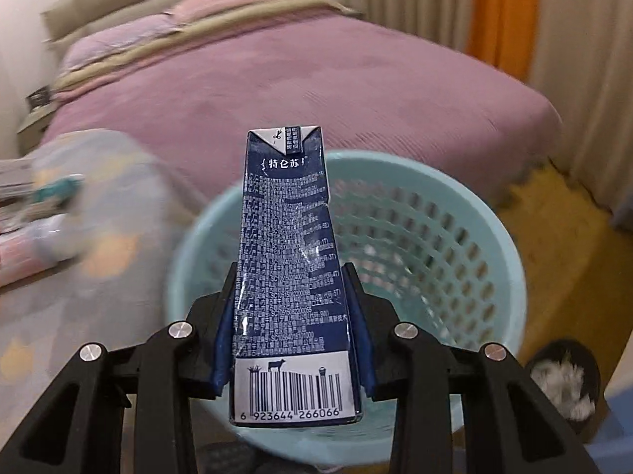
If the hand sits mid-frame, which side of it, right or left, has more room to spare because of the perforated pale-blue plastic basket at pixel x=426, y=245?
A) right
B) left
B) left
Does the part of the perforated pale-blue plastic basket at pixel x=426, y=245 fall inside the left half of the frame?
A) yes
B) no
B) no
